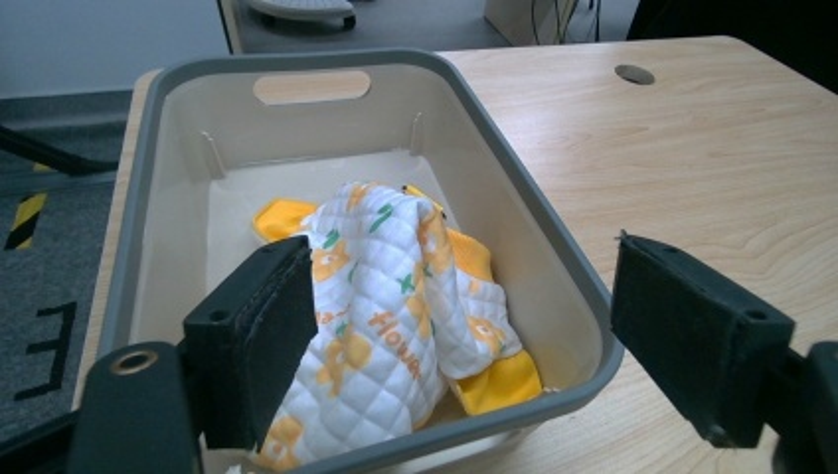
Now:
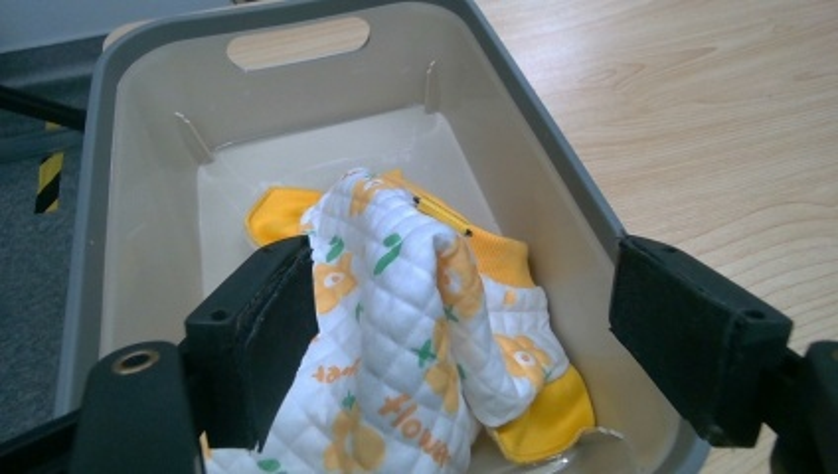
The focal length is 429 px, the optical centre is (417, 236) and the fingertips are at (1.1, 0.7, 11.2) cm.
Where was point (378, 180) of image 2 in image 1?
[372, 183]
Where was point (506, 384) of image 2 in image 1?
[468, 337]
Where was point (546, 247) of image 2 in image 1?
[506, 255]
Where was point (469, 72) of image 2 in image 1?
[448, 119]
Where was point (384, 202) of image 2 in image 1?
[377, 192]
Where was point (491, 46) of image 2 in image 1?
[469, 102]
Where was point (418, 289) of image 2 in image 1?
[403, 236]
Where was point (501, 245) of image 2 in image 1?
[468, 244]
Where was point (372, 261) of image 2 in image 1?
[367, 226]
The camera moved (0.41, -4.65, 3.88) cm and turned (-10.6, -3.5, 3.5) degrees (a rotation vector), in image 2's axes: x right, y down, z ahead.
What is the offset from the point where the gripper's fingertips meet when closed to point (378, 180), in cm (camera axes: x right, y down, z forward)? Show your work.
In image 1: (372, 183)
Lens distortion: small
Without the rotation = (372, 183) rotated by (10.6, 3.5, -3.5) degrees = (391, 102)
Parallax in y = 102 - 180 = -78 px
Pixels from centre = 102 - 236 = -134 px
Depth = (focal length × move down - pixels from centre × move ahead) / parallax = (429 × (-4.65) - (-134) × 3.88) / (-78) = (-1994.85 - (-519.92)) / (-78) = -1474.93 / (-78) = 18.9 cm
Right of the camera = (x - centre x) × depth / focal length = (378 - 417) × 18.9 / 429 = -1.7 cm
Down from the camera = (y - centre y) × depth / focal length = (180 - 236) × 18.9 / 429 = -2.5 cm
From the fingertips = (right, down, depth) - fingertips = (-1.7, -2.5, 18.9) - (1.1, 0.7, 11.2) = (-2.8, -3.2, 7.7) cm
Would closing now pinch that exact spot? no
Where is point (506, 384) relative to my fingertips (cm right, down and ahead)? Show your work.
In image 1: (468, 337)
Lens distortion: small
Without the rotation = (468, 337) rotated by (10.6, 3.5, -3.5) degrees = (497, 252)
Parallax in y = 252 - 384 = -132 px
Pixels from centre = 252 - 236 = 16 px
Depth = (focal length × move down - pixels from centre × move ahead) / parallax = (429 × (-4.65) - 16 × 3.88) / (-132) = (-1994.85 - 62.08) / (-132) = -2056.93 / (-132) = 15.6 cm
Right of the camera = (x - centre x) × depth / focal length = (506 - 417) × 15.6 / 429 = 3.2 cm
Down from the camera = (y - centre y) × depth / focal length = (384 - 236) × 15.6 / 429 = 5.4 cm
From the fingertips = (right, down, depth) - fingertips = (3.2, 5.4, 15.6) - (1.1, 0.7, 11.2) = (2.1, 4.7, 4.4) cm
Would closing now pinch that exact spot? no
